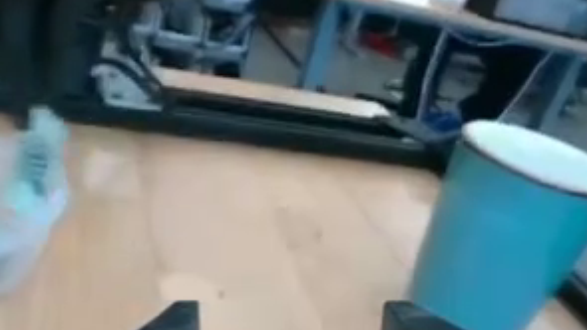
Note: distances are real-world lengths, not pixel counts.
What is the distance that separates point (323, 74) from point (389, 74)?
135.4 centimetres

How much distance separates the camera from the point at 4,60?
295 millimetres

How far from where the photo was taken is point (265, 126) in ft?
1.97

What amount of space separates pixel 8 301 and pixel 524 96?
2.95 m

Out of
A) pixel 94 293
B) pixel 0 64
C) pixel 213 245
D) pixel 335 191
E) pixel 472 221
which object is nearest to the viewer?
pixel 0 64

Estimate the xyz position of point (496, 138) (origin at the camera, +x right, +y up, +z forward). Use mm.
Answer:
(118, 15, 396)

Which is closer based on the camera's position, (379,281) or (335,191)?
(379,281)

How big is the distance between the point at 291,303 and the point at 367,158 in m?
0.27

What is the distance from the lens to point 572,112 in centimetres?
481.2

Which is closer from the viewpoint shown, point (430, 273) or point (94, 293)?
point (94, 293)

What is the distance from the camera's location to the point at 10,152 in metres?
0.38

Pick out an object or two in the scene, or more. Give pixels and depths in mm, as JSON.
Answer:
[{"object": "cup", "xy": [512, 233], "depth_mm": 371}]

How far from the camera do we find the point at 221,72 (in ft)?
7.47

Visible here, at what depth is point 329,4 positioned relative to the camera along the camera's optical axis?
7.849 ft

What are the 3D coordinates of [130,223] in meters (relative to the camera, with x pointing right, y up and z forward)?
(-0.110, -0.039, 0.421)

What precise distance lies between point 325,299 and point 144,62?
28.5 cm

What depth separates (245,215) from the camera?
478 millimetres

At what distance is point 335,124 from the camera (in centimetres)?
66.7
